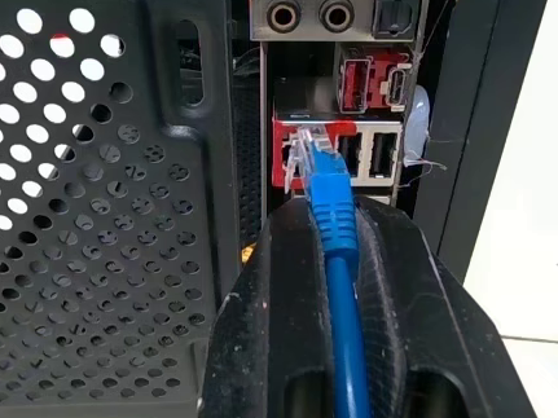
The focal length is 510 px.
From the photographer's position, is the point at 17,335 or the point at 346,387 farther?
the point at 17,335

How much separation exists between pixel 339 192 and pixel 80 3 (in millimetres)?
66

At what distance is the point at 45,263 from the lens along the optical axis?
0.148 m

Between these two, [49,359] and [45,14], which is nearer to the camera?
[45,14]

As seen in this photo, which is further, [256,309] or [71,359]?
[71,359]

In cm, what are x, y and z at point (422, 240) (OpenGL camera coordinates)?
(2.1, -0.5, -7.6)

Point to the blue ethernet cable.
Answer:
(338, 284)

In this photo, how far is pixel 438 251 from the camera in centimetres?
15.2

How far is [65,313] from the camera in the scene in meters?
0.161

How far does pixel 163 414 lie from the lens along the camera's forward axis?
0.202m

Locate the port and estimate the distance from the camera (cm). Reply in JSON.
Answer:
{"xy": [286, 146], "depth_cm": 13.0}

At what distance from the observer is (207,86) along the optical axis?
0.117 m

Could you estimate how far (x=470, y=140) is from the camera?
12.9cm

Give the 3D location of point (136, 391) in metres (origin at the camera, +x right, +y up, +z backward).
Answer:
(-0.052, -0.066, -0.190)

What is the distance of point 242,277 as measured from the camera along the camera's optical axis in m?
0.073

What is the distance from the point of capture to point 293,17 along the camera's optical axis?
4.21 inches

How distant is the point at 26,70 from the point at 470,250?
12.8 cm

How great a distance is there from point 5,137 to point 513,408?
0.118 m

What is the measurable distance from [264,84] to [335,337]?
0.068 m
